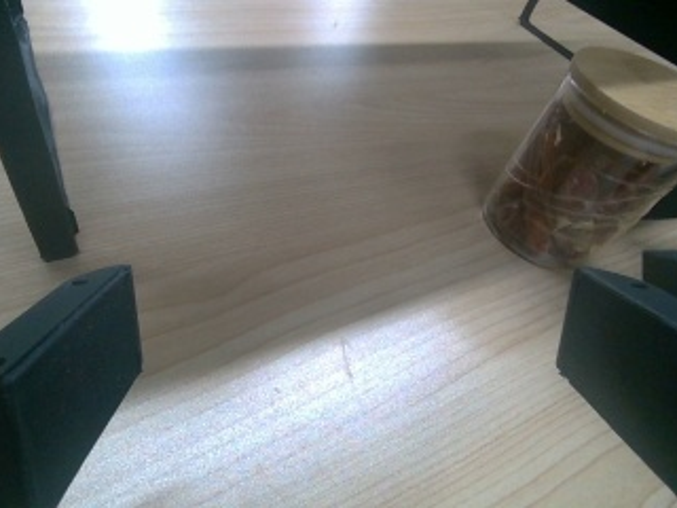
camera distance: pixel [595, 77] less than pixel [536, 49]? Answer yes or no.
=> Yes.
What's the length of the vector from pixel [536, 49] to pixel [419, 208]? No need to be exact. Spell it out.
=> Twenty-eight centimetres.
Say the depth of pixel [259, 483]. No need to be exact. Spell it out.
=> Thirteen centimetres.
